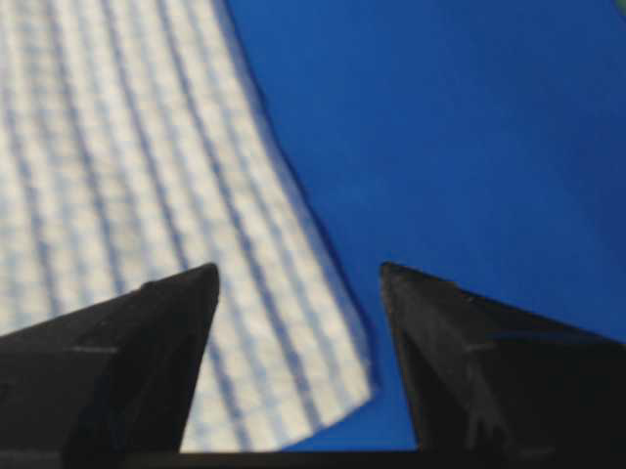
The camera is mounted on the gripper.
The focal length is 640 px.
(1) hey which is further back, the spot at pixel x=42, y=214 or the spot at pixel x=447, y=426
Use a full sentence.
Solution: Between the spot at pixel x=42, y=214 and the spot at pixel x=447, y=426, the more distant from the lens is the spot at pixel x=42, y=214.
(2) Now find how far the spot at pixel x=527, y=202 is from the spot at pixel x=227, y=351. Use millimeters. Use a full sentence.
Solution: The spot at pixel x=527, y=202 lies at a distance from the spot at pixel x=227, y=351 of about 149 millimetres.
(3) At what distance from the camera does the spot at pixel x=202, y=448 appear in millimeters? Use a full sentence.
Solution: Judging by eye, the spot at pixel x=202, y=448 is 242 millimetres from the camera.
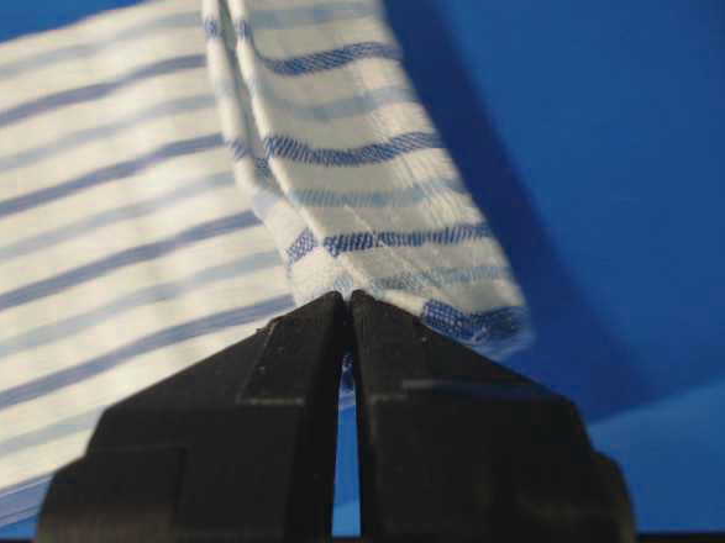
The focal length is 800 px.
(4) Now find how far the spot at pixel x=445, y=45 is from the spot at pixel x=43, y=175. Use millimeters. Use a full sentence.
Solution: The spot at pixel x=445, y=45 lies at a distance from the spot at pixel x=43, y=175 of about 131 millimetres.
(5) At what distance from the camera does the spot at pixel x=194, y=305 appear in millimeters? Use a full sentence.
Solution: Judging by eye, the spot at pixel x=194, y=305 is 232 millimetres from the camera.
